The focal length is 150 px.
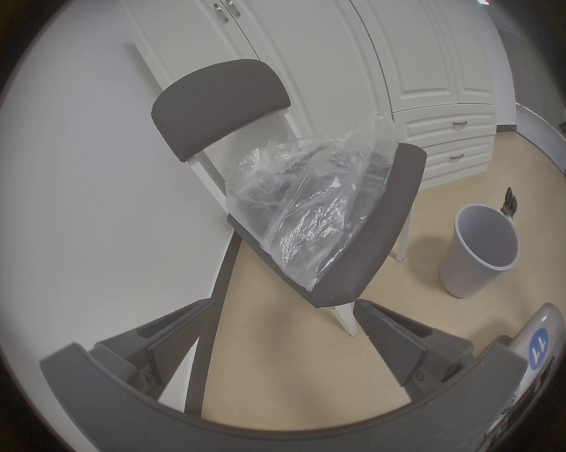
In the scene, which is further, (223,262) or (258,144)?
(223,262)

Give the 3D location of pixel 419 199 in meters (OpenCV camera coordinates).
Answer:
(0.717, -0.141, 0.625)

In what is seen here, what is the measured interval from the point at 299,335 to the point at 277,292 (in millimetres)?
217

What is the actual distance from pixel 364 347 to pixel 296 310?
28.5 cm

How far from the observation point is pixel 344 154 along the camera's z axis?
0.229 meters

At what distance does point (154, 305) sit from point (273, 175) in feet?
2.032

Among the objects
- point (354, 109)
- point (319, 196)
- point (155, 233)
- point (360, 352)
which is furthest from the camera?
point (155, 233)

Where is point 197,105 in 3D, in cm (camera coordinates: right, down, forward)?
(-20.6, -29.5, 27.9)

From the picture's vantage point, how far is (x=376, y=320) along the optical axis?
0.216 ft

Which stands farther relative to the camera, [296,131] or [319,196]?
[296,131]

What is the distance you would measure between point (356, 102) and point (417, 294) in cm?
71.7

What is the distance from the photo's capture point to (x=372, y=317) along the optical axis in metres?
0.070

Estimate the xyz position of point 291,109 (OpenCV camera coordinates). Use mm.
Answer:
(33, -434, 480)

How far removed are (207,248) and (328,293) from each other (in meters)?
0.770

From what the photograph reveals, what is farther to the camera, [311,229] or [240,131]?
[240,131]

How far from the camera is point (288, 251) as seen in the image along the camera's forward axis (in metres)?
0.162

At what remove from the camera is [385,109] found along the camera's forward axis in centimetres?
42.9

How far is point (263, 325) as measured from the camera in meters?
0.568

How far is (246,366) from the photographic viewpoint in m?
0.459

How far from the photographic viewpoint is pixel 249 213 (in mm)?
234

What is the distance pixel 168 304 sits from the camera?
18.77 inches

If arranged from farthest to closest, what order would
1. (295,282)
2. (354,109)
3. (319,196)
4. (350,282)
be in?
(354,109)
(319,196)
(295,282)
(350,282)

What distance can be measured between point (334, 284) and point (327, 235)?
0.167 feet
